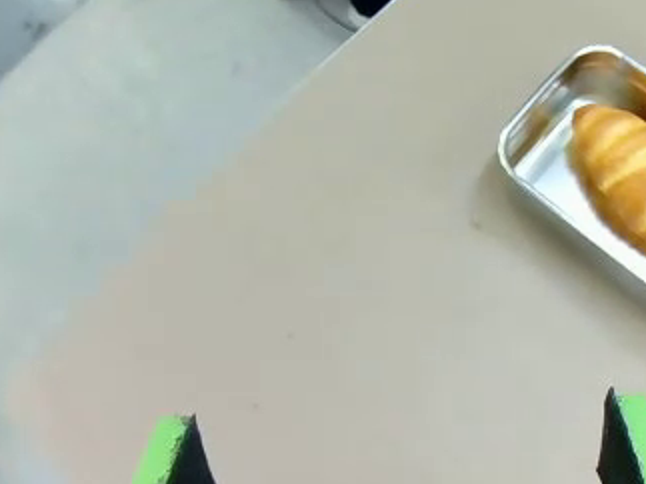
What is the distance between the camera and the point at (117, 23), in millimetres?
approx. 1738 millimetres

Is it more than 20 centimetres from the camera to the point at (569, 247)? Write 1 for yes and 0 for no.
1

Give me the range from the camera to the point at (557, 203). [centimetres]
approx. 47.9 centimetres

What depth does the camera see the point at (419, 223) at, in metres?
approx. 0.491 metres

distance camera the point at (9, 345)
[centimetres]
approx. 149.0 centimetres

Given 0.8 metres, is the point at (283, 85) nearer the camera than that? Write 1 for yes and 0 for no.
0

